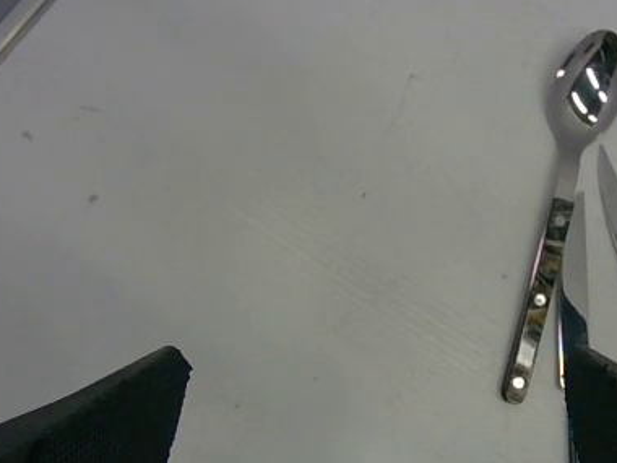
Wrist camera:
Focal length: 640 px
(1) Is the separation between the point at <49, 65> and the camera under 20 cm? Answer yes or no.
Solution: No
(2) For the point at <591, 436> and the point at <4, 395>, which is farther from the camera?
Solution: The point at <4, 395> is farther.
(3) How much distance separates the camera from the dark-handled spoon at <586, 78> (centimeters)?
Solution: It's about 33.8 cm away.
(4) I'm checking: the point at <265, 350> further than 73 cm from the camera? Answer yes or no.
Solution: No
